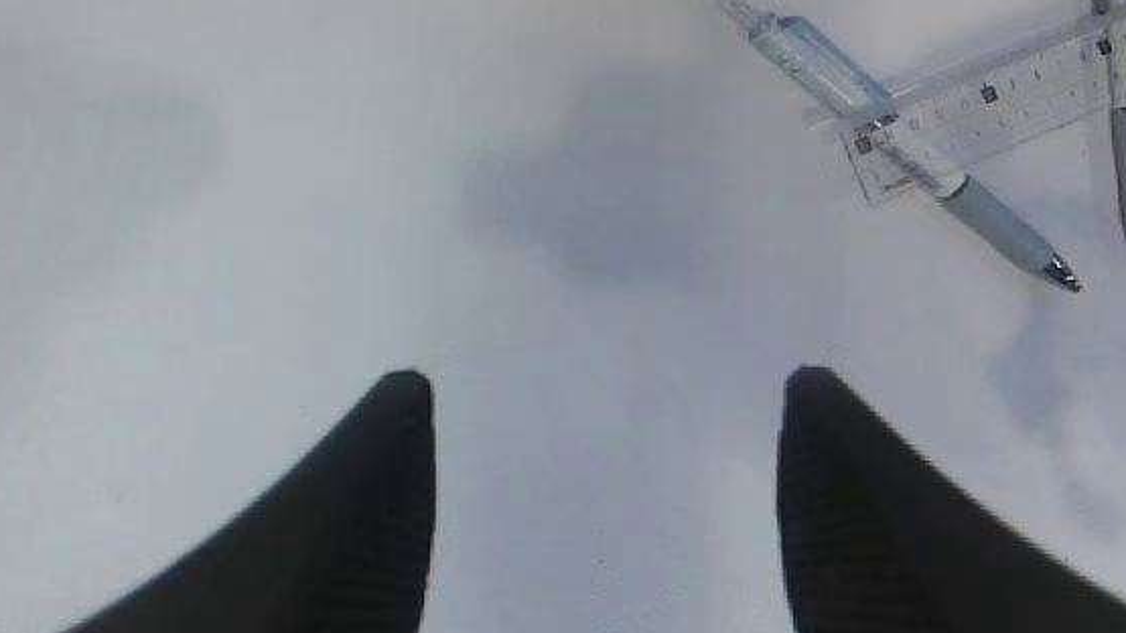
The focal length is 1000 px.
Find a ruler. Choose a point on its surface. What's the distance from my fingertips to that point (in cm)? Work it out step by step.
Where the fingertips would meet: pixel (610, 442), depth ≈ 12.0 cm
Ruler: pixel (989, 104), depth ≈ 33.0 cm
Ahead = object depth − fingertip depth = 33.0 − 12.0 = 21.0 cm
Right of the fingertips ≈ 12.9 cm
Down from the fingertips ≈ -5.6 cm
Total distance = √(ahead² + right² + down²) = √(21.0² + 12.9² + (-5.6)²) = 25.3 cm
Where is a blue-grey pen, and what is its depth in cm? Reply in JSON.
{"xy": [800, 49], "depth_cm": 31.8}
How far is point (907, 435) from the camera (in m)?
0.317
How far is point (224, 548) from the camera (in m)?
0.080
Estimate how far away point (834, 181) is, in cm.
32.3
